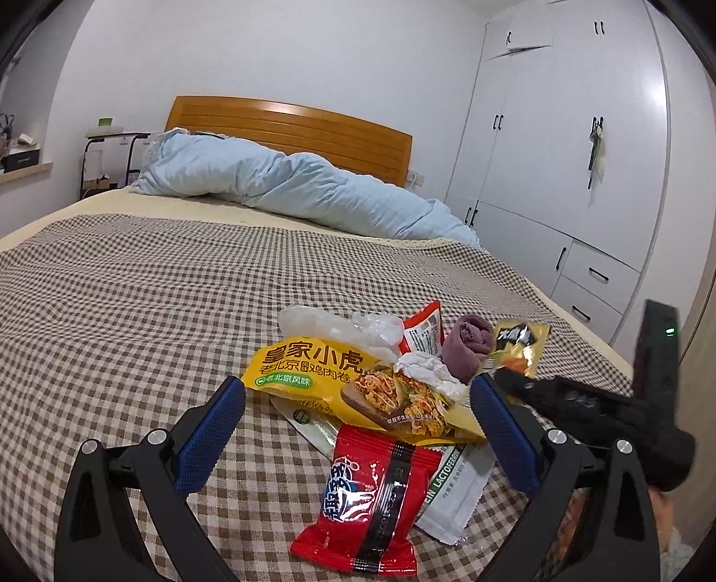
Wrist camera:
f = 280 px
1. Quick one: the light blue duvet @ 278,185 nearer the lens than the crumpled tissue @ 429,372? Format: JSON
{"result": false}
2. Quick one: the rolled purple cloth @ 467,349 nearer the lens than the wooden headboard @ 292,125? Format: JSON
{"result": true}
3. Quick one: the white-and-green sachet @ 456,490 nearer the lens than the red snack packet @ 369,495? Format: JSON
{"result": false}
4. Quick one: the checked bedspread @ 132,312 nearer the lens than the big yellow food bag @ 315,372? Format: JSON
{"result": false}
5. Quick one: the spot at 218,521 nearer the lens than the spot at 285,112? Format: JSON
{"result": true}
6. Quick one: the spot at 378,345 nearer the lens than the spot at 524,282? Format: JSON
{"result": true}
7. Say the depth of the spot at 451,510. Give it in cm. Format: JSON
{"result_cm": 14.0}
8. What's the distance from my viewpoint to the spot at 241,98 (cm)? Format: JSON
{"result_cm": 142.6}
